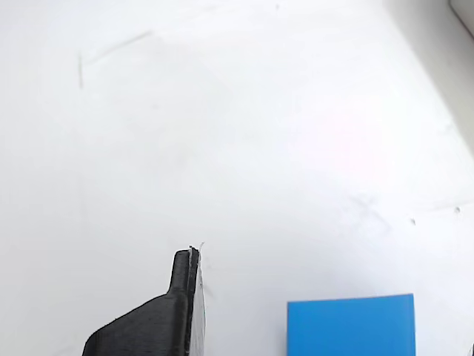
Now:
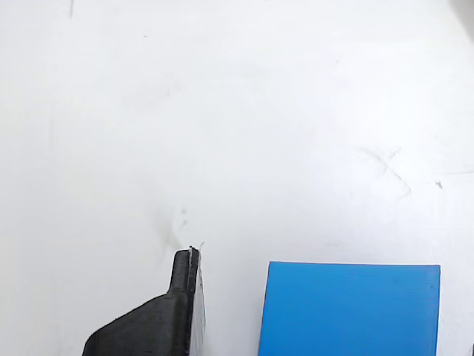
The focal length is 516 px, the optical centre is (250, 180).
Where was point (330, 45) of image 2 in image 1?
[317, 106]
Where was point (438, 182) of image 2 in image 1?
[413, 219]
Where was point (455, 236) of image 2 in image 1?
[426, 262]
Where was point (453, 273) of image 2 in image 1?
[426, 291]
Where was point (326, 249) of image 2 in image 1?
[324, 280]
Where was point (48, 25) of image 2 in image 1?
[64, 91]
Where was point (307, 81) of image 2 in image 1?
[299, 140]
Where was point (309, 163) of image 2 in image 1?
[305, 211]
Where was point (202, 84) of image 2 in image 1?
[211, 146]
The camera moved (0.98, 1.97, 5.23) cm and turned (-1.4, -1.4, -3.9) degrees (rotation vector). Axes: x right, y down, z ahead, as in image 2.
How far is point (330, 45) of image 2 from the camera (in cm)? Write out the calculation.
Same point in image 1: (317, 106)
Lens distortion: too large to triangulate
Depth ≈ 24.8 cm
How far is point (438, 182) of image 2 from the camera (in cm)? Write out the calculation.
Same point in image 1: (413, 219)
Lens distortion: too large to triangulate
Depth ≈ 20.4 cm
